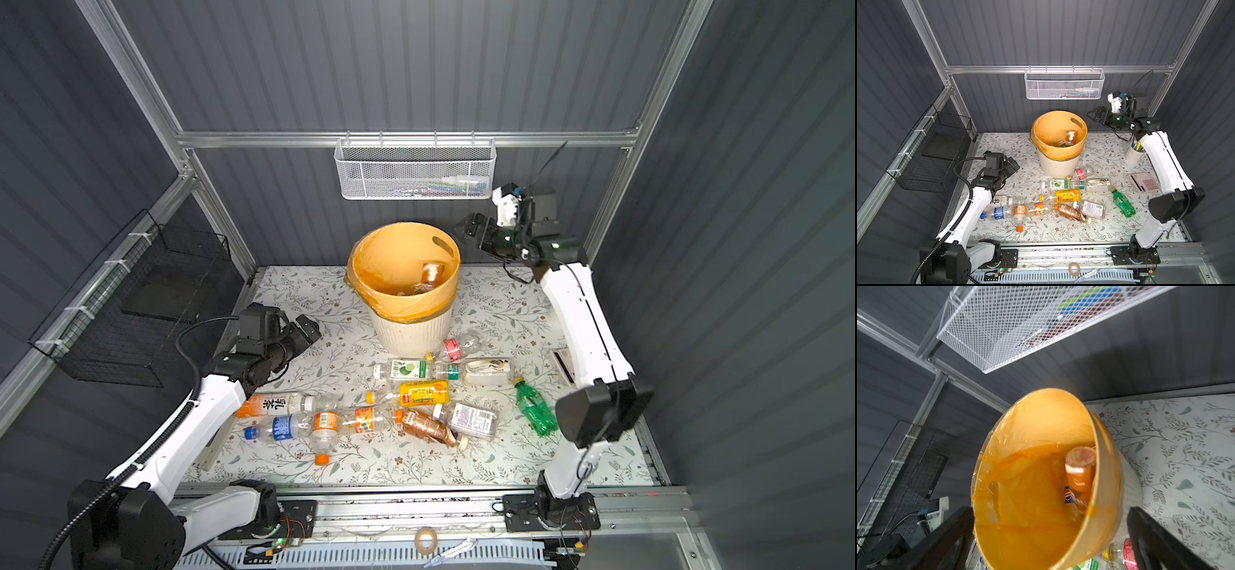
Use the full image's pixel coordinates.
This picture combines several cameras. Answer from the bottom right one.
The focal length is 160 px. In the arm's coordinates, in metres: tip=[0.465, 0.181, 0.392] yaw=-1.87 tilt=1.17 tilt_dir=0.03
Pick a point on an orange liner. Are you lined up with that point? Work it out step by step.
Orange liner: pixel (1028, 507)
Where the gripper would land, going straight down: (1156, 531)
Gap right in the picture ~ -0.220 m
Gap up in the picture ~ 0.045 m
Picture right, in the arm's axes = (cos(yaw), sin(yaw)) = (cos(-1.87), sin(-1.87)) = (-0.295, -0.956)
Picture up, in the arm's axes = (-sin(yaw), cos(yaw)) = (0.956, -0.295)
Move = gap right * picture right + gap up * picture up = -0.220 * (-0.295, -0.956) + 0.045 * (0.956, -0.295) = (0.108, 0.197) m
Target = tip + move = (0.465, 0.181) + (0.108, 0.197) = (0.573, 0.378) m
Length of the move = sqrt(0.108**2 + 0.197**2) = 0.225 m
Lined up (within 0.02 m)? 0.225 >= 0.02, so no
